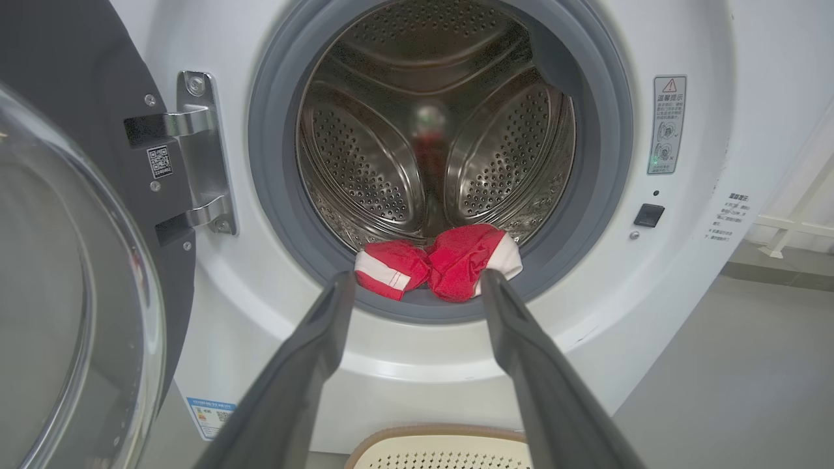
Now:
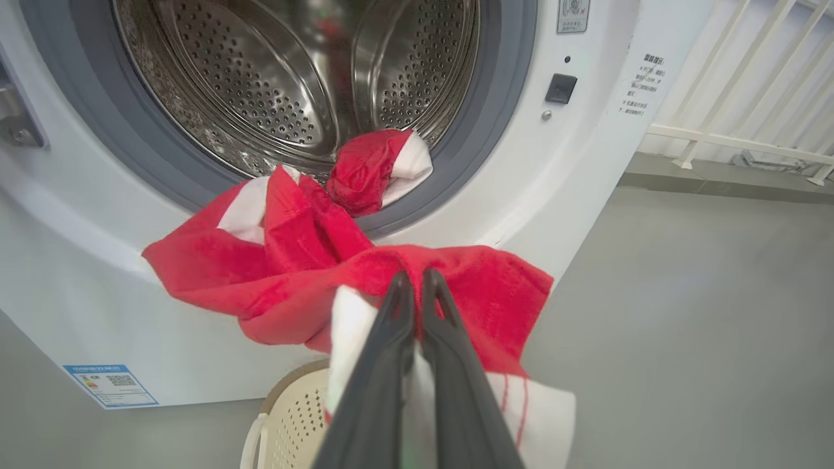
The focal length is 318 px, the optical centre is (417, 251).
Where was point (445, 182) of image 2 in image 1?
[535, 282]
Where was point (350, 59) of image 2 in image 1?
[447, 157]
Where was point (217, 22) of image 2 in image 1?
[344, 125]
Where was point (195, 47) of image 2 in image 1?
[323, 143]
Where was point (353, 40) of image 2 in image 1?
[451, 143]
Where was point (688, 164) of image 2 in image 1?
[778, 253]
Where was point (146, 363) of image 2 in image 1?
hidden
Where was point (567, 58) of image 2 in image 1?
[655, 192]
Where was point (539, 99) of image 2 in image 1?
[628, 222]
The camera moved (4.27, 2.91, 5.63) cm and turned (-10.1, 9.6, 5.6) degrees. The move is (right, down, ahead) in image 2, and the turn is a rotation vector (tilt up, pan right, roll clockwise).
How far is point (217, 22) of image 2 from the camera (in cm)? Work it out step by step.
Same point in image 1: (344, 125)
Lens distortion: too large to triangulate
Depth ≈ 47.8 cm
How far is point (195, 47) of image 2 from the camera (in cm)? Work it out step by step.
Same point in image 1: (323, 143)
Lens distortion: too large to triangulate
Depth ≈ 49.4 cm
